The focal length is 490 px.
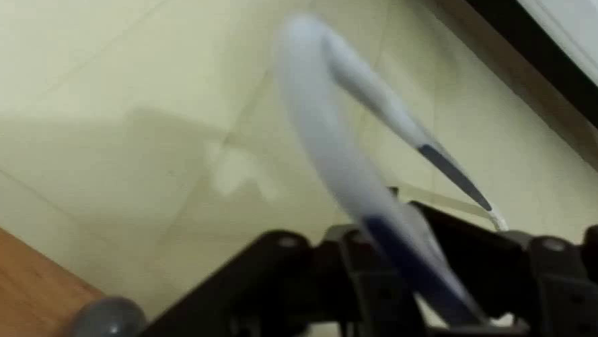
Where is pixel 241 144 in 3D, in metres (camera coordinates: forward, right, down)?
(0.311, -0.036, -0.015)

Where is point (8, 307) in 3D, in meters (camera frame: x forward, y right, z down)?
(0.142, -0.084, 0.040)

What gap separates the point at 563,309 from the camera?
87mm

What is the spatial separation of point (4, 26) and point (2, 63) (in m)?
0.026

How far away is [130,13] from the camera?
12.36 inches

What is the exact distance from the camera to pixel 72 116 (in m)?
0.242

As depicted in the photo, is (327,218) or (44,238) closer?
(44,238)

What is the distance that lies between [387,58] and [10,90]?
1.294 ft

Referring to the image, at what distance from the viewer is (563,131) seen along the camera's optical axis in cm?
79.6

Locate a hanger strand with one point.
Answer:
(321, 123)

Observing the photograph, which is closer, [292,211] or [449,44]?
[292,211]

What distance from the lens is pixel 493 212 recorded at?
1.588 ft

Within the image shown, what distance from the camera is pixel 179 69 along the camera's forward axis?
31.4cm

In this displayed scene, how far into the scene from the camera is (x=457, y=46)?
2.322 feet

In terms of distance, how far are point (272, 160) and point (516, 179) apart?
1.207 ft

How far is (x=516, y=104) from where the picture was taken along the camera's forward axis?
0.723 metres

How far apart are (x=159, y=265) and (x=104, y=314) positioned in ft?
0.324

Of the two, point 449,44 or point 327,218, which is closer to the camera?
point 327,218
